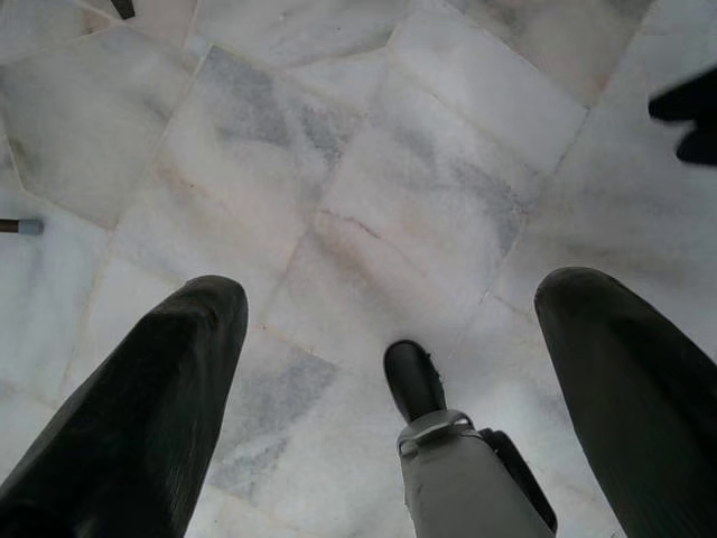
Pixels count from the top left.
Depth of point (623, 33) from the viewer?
65.5 cm
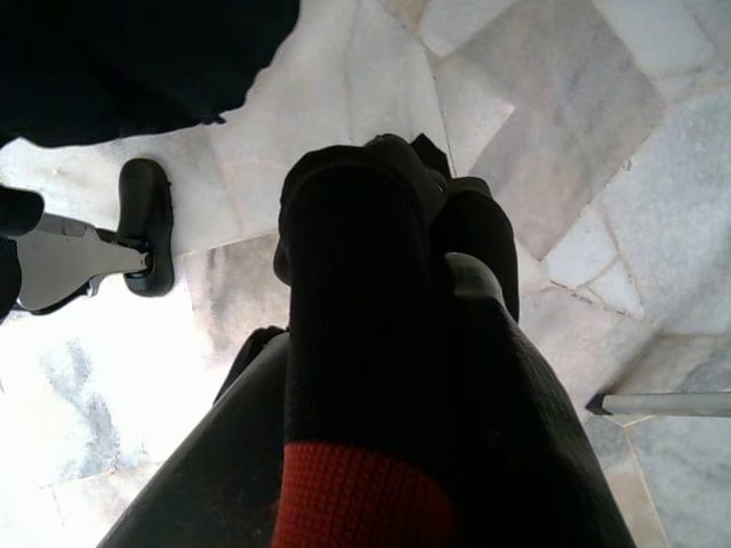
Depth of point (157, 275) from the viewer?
62.6 cm
